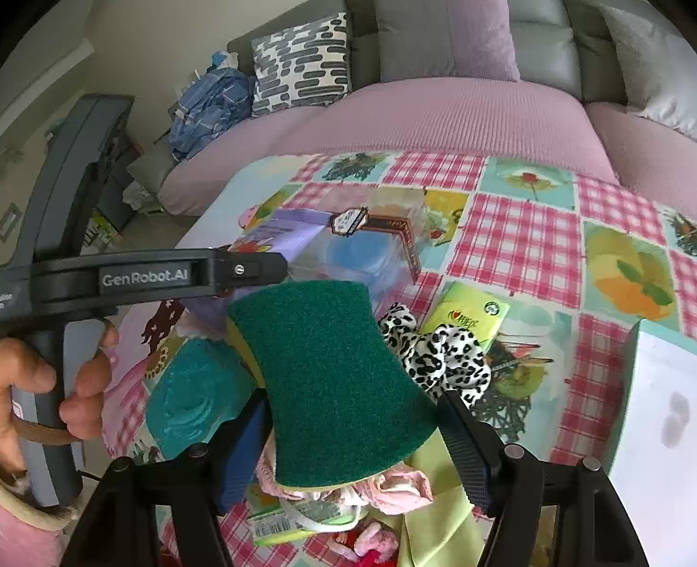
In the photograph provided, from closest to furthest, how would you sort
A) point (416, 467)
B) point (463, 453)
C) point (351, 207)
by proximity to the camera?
point (463, 453) → point (416, 467) → point (351, 207)

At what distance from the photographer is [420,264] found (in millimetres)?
255

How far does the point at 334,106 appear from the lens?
2.329ft

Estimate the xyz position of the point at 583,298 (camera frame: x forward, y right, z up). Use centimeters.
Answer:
(17.7, 19.1, -0.6)

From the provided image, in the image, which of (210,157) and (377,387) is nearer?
(377,387)

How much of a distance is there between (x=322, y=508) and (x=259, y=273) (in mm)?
133

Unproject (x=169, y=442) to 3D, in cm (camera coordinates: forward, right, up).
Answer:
(12.7, -10.8, -9.0)

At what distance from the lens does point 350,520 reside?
11.6 cm

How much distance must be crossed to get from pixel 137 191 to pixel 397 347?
2990 millimetres

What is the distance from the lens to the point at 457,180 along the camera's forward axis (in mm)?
314

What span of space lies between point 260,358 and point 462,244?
0.701ft

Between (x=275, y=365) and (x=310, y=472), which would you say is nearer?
(x=310, y=472)

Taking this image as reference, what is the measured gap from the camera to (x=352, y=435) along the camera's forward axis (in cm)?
9.4

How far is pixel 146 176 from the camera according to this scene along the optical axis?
1093 mm

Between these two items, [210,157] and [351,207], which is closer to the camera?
[351,207]

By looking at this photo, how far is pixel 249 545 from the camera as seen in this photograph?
14.1cm

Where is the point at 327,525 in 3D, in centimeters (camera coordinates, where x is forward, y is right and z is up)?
(11.2, -1.2, -12.6)

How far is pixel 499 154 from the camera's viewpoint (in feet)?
1.10

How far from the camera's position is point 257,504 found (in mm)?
165

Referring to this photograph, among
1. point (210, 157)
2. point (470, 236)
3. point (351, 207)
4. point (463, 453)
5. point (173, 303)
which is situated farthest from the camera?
point (210, 157)

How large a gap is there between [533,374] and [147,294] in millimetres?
222

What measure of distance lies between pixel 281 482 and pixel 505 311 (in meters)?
0.17

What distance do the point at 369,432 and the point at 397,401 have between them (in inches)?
0.69
